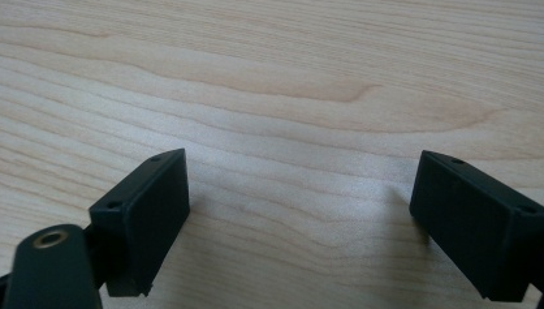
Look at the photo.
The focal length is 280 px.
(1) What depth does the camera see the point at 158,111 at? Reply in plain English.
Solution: 122 mm from the camera.
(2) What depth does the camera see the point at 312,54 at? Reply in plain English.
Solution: 138 mm from the camera.
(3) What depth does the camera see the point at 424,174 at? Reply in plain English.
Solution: 85 mm from the camera.
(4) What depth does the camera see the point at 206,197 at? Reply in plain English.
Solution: 105 mm from the camera.
